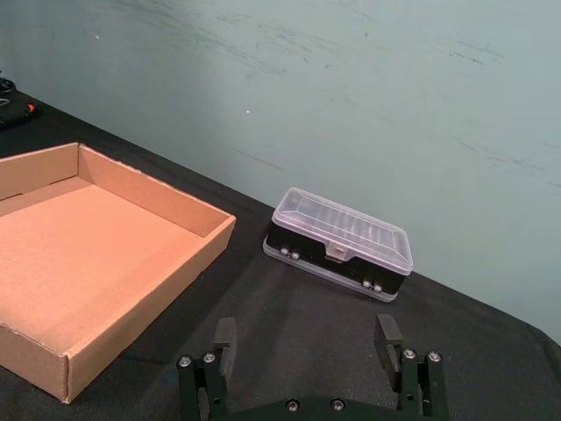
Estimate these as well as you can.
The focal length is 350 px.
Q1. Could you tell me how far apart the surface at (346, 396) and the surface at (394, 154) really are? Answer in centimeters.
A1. Best guess: 50.0 centimeters.

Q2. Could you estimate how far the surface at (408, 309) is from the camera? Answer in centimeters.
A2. About 37.7 centimeters from the camera.

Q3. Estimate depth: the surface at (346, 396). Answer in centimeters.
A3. Its depth is about 25.8 centimeters.

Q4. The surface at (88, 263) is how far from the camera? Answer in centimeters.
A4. It's about 28.7 centimeters away.

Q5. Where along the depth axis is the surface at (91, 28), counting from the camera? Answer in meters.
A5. It's roughly 0.786 meters from the lens.

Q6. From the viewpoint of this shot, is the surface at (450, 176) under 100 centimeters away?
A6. yes

